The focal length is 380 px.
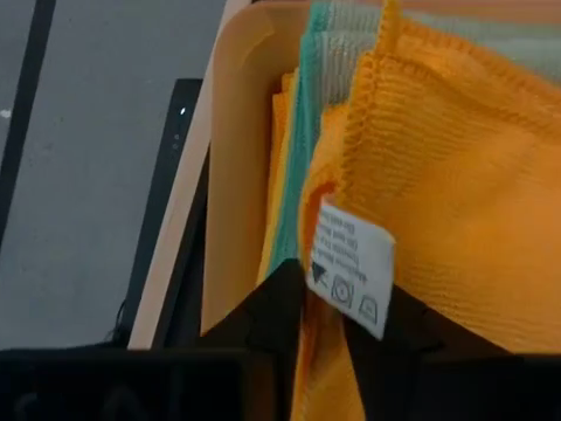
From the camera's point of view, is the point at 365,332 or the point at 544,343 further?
the point at 544,343

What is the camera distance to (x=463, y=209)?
122mm

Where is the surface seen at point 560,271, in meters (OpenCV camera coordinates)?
(0.093, 0.020, 0.121)

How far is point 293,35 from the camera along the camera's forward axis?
0.445ft

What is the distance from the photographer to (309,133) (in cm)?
12.1

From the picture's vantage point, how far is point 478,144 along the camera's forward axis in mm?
121

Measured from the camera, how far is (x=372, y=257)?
74 mm

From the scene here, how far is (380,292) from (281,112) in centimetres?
8.5

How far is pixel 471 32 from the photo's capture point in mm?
132

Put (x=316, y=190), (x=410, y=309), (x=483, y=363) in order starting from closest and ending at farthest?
(x=483, y=363)
(x=410, y=309)
(x=316, y=190)

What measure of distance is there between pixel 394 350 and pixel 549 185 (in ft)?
0.315

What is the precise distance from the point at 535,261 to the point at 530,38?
80 millimetres

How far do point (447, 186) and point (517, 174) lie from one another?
0.025m

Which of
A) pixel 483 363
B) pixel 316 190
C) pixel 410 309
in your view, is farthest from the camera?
pixel 316 190

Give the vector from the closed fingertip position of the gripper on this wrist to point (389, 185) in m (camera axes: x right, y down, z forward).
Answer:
(0.019, -0.028, 0.004)

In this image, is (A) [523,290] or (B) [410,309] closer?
(B) [410,309]

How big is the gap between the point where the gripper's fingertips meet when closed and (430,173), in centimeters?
4.8

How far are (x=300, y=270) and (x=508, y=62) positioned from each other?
3.69 inches

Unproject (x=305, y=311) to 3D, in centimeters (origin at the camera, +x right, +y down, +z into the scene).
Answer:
(0.6, 2.4, 8.9)

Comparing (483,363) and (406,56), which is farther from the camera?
(406,56)

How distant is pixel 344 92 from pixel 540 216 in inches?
3.05

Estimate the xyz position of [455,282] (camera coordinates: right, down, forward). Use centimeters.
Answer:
(5.6, 2.3, 12.0)

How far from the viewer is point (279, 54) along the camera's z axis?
138mm

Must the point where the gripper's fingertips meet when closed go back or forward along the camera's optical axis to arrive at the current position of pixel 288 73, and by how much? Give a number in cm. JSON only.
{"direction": "forward", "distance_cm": 3.3}

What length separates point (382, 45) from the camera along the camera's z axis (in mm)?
110

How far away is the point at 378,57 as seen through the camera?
108mm

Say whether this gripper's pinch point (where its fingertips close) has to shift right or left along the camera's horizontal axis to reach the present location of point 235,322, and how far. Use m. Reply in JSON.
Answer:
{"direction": "left", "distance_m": 0.022}
